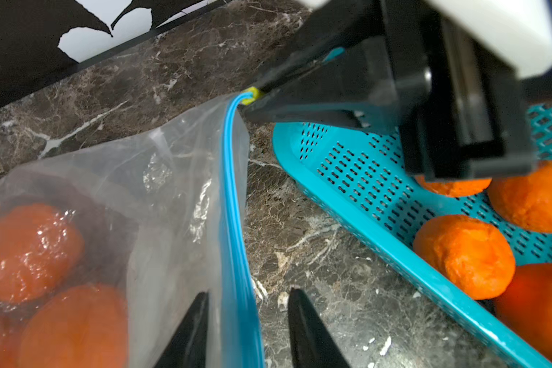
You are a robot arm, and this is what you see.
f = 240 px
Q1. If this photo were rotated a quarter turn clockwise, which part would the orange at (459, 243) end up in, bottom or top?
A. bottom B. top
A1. A.

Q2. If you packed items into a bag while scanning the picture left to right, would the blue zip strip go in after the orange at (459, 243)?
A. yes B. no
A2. B.

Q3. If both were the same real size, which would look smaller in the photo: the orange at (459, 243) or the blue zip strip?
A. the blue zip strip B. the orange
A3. B.

